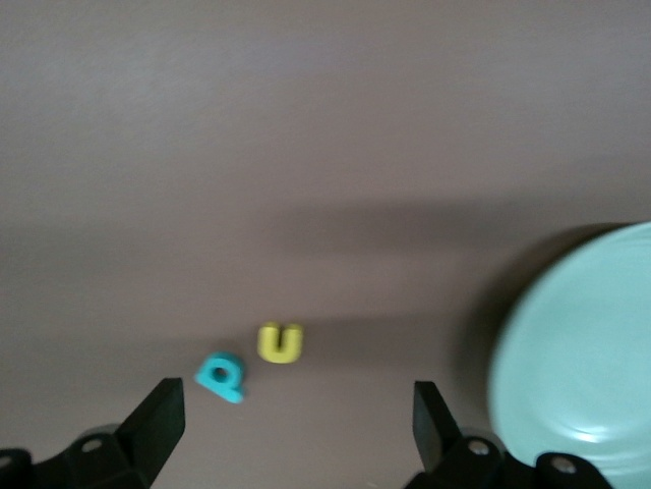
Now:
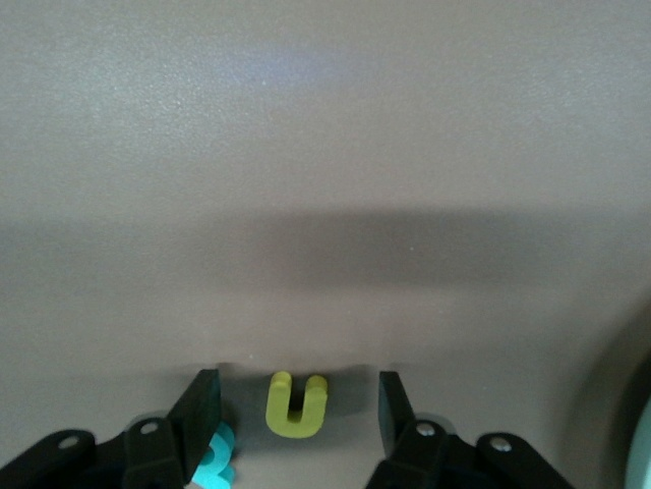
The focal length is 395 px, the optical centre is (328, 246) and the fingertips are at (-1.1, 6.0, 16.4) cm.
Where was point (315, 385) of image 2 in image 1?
[294, 328]
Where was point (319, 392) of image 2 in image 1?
[297, 333]
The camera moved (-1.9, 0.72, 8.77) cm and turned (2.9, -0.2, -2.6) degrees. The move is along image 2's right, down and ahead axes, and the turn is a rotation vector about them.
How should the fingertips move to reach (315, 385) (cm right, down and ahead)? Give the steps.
Match in image 1: (294, 328)
Lens distortion: small
With the camera's turn undone = (294, 328) rotated by (-2.9, 0.2, 2.6) degrees = (291, 347)
Disparity in y = 347 - 385 = -38 px
Pixels from centre = 347 - 246 = 101 px
Depth = (focal length · move down - pixels from centre · move ahead) / disparity = (395 · 0.72 - 101 · 8.77) / (-38) = (284.4 - 885.77) / (-38) = -601.37 / (-38) = 15.8 cm
Right of the camera = (x - centre x) · depth / focal length = (315 - 328) · 15.8 / 395 = -0.5 cm
Down from the camera = (y - centre y) · depth / focal length = (385 - 246) · 15.8 / 395 = 5.6 cm
Offset = (right, down, depth) - fingertips = (-0.5, 5.6, 15.8) - (-1.1, 6.0, 16.4) = (0.6, -0.4, -0.6) cm
Would the fingertips close on that exact spot? yes
